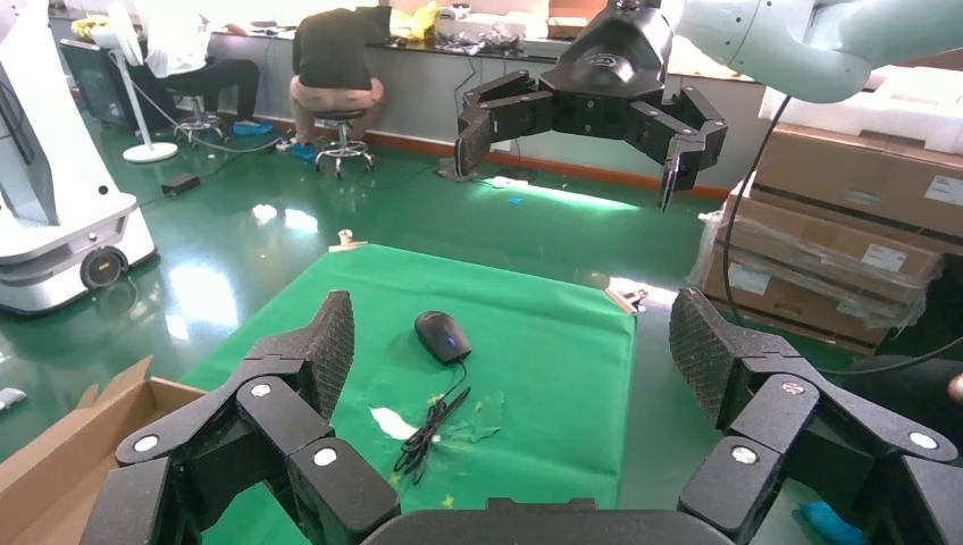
The breadth of the black mouse at <443, 337> is about 0.06 m.
Measured from the camera, the farther of the box at <55, 471> and the black mouse at <443, 337> is the black mouse.
distance from the box at <55, 471> to the black mouse at <443, 337> is roughly 0.47 m
